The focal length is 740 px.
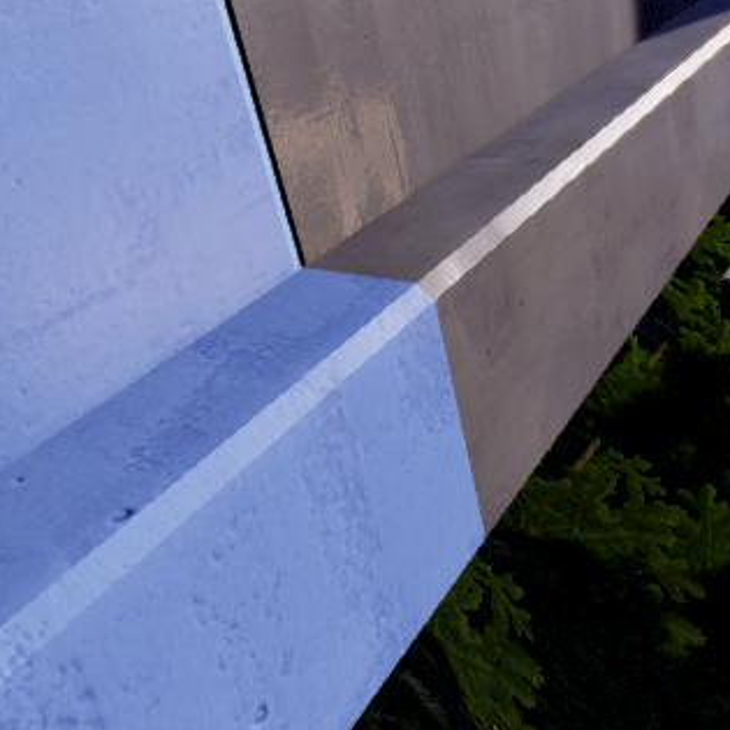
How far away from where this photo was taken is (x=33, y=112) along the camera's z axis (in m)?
1.63

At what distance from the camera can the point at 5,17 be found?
1.54 m

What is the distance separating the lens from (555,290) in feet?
8.77

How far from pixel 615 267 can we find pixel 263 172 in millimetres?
1657

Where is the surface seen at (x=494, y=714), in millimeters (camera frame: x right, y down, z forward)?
(589, 1518, 3553)

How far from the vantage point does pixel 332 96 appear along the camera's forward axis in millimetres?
2320

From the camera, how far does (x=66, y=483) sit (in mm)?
1674

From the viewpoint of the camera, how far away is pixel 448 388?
2.22m

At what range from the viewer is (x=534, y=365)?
2.63 meters

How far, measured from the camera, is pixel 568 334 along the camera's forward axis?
2821mm

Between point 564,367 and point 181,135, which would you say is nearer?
point 181,135

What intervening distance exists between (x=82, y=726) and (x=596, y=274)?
7.52 feet

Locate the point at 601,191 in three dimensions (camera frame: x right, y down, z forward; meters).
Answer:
(0.95, -0.70, 2.86)

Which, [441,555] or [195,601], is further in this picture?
[441,555]

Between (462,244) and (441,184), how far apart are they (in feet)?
1.99

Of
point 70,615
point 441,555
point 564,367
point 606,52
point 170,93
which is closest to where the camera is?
point 70,615

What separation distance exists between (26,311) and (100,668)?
2.53 feet

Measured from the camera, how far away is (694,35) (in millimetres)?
3981

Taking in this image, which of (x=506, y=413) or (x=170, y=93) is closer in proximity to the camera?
(x=170, y=93)

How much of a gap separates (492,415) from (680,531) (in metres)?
2.84

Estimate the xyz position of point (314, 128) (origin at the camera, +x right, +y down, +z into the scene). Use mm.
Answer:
(-160, -759, 2287)

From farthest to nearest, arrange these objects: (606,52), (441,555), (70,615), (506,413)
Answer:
(606,52)
(506,413)
(441,555)
(70,615)

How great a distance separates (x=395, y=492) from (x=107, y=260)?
0.97 meters
